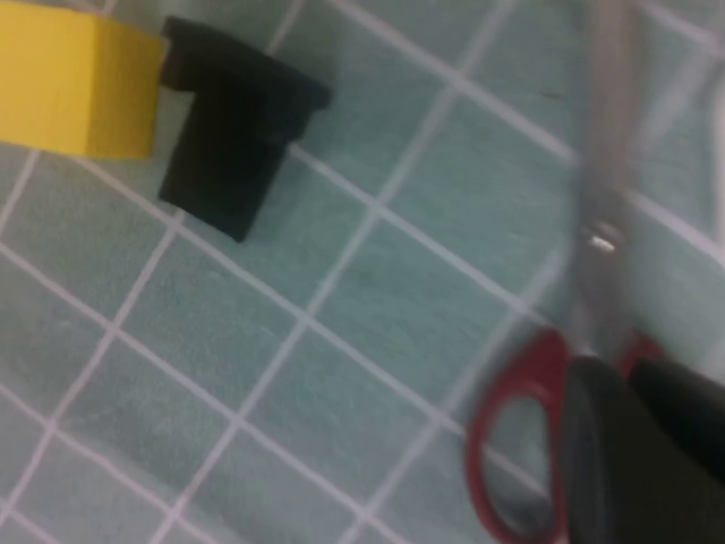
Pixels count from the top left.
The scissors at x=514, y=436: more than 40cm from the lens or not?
no
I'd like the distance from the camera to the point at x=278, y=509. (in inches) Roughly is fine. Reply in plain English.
Relative to the camera, the point at x=278, y=509 sits at a depth of 9in.
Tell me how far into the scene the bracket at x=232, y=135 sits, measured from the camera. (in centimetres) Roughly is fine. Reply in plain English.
Looking through the camera, the bracket at x=232, y=135 is about 19cm away.
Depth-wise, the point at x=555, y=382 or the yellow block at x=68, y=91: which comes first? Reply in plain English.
Looking at the point at x=555, y=382 and the yellow block at x=68, y=91, what sits nearer the lens is the yellow block at x=68, y=91.
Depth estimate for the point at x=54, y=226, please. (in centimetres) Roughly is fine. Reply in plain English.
Relative to the camera, the point at x=54, y=226 sits at a depth of 21cm.
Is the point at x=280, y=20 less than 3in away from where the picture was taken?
no
